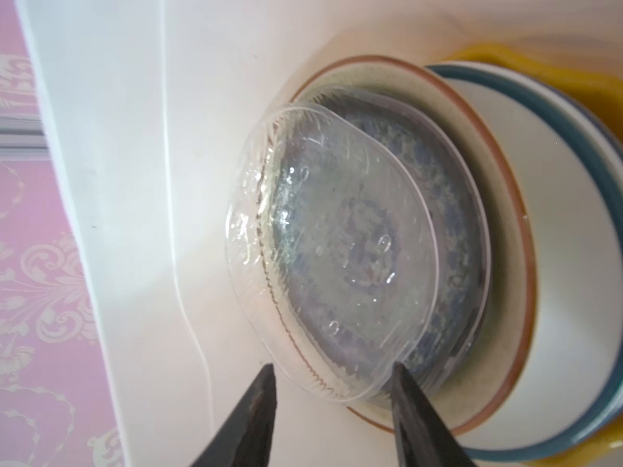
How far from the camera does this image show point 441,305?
0.385 ft

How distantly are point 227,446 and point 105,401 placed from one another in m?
0.458

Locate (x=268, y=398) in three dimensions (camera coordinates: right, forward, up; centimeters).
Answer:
(-1.3, 8.5, -4.8)

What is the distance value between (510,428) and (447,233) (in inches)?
3.11

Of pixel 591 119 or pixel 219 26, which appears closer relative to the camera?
pixel 591 119

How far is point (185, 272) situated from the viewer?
0.208 metres

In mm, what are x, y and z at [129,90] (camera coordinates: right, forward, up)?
(-91, 140, 68)

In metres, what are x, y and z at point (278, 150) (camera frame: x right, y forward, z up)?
(-0.021, 0.175, 0.051)

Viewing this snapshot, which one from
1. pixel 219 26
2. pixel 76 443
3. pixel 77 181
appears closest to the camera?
pixel 219 26

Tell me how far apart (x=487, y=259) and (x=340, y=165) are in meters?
0.088

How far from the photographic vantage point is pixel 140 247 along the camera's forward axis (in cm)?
18.6

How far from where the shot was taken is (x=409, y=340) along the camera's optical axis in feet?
0.439

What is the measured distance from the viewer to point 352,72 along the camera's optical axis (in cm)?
11.8

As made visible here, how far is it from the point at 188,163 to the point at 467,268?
0.548 ft

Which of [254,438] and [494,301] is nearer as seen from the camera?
[254,438]

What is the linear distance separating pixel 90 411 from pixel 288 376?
0.369 meters

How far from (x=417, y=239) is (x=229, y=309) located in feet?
0.504

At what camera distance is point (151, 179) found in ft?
0.554

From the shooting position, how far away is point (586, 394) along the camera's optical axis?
0.082 m

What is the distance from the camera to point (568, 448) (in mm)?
90

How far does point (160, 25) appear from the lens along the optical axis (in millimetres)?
128

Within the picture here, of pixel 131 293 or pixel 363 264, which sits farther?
pixel 131 293

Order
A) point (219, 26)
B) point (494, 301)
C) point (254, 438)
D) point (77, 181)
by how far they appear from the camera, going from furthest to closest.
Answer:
1. point (77, 181)
2. point (219, 26)
3. point (494, 301)
4. point (254, 438)
